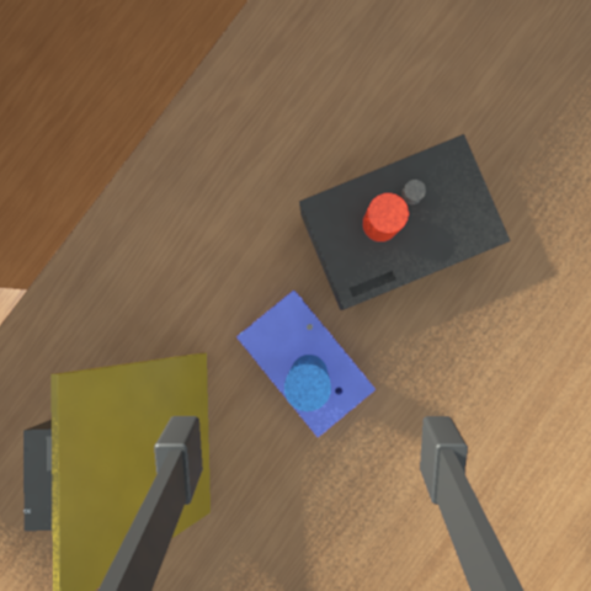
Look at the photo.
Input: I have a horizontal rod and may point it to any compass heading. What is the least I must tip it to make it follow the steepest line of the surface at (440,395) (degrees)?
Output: 0 deg
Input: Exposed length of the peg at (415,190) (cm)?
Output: 1.0 cm
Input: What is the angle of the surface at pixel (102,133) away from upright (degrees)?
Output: 0 deg
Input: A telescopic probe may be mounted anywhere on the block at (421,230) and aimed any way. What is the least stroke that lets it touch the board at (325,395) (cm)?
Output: 1.6 cm
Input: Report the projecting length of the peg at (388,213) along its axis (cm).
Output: 3.1 cm
